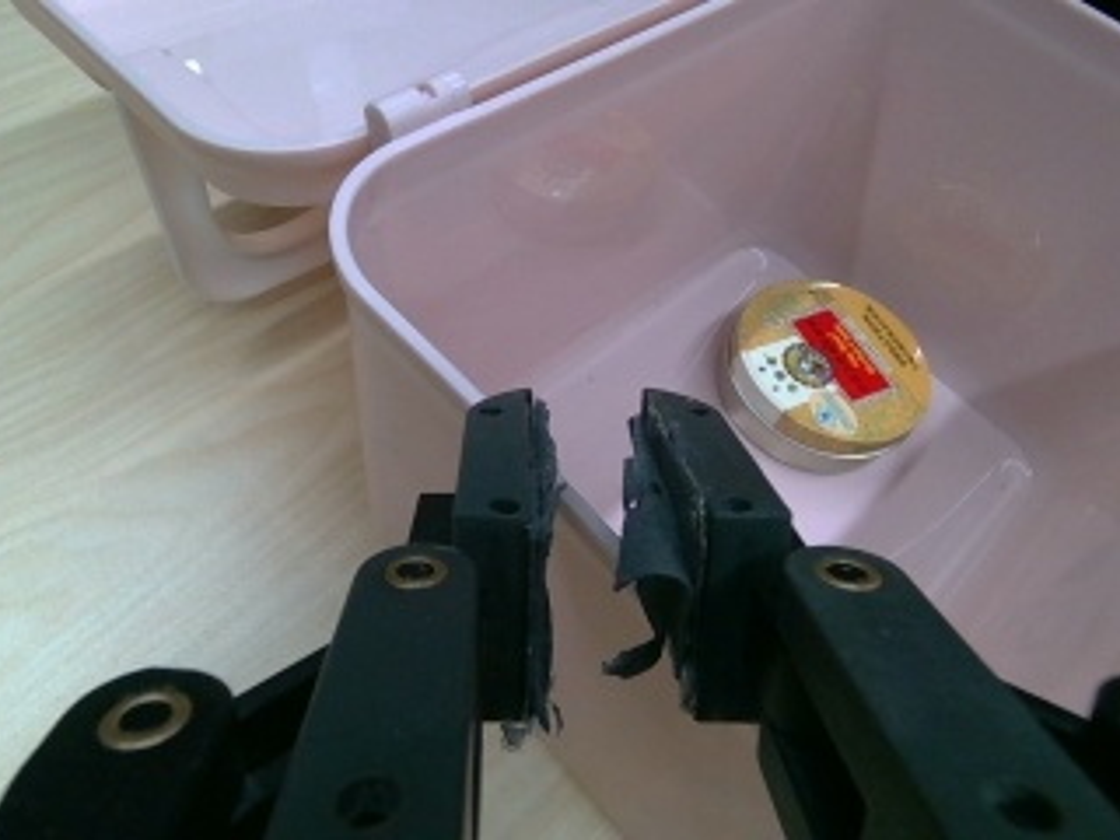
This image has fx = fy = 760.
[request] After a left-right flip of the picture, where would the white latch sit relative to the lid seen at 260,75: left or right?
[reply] Left
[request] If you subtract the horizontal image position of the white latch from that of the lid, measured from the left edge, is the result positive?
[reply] No
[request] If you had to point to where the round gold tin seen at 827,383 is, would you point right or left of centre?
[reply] Right
